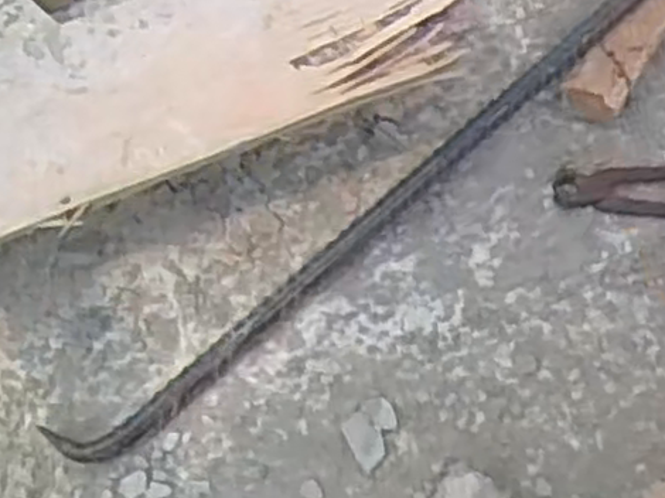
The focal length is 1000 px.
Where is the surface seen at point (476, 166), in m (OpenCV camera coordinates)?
(0.116, -0.067, 0.801)

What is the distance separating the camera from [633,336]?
28.42 inches

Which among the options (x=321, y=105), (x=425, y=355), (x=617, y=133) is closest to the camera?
(x=321, y=105)

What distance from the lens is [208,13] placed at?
708 mm

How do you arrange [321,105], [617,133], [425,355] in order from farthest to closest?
[617,133], [425,355], [321,105]

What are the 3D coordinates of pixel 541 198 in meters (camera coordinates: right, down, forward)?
(0.165, -0.040, 0.785)

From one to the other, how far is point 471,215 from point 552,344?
4.75 inches

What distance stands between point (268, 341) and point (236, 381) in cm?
3.6

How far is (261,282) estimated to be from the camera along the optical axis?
759 millimetres

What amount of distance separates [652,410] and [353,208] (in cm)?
26.8

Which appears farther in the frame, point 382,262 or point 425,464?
point 382,262

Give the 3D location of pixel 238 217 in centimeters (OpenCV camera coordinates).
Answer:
(-7.4, -2.6, 78.6)

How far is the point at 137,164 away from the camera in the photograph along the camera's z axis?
0.65 meters

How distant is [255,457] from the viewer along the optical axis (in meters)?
0.70

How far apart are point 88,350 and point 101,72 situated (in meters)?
0.20

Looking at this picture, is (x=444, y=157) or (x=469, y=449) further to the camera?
(x=444, y=157)

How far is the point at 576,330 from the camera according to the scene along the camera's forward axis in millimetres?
728

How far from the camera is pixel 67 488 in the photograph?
698 millimetres

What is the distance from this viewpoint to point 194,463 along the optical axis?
0.69 metres

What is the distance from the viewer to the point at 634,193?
771mm

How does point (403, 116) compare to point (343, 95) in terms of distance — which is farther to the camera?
point (403, 116)

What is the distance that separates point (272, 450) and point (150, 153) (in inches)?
8.61

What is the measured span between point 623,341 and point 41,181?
0.42m
